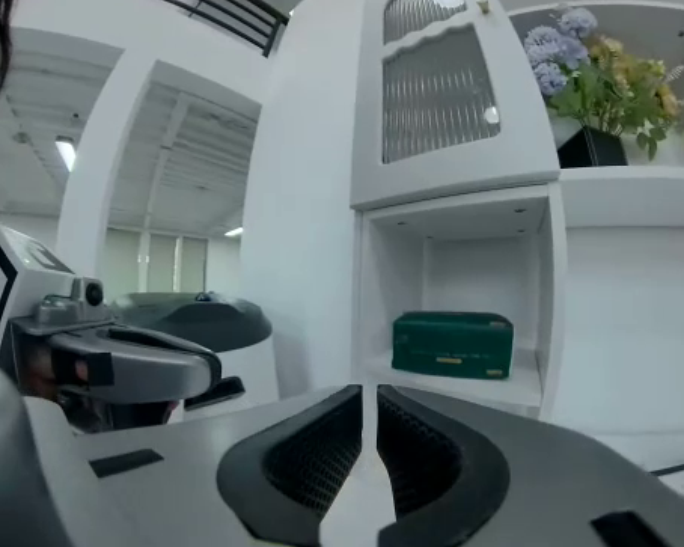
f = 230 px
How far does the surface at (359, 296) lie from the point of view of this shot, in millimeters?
369 mm.
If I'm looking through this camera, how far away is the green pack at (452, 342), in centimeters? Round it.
26 cm.
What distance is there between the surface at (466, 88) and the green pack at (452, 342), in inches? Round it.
14 in.
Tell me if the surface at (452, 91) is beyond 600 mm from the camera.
No.
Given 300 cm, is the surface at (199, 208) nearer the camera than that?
No.
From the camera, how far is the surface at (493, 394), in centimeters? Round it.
22 cm.
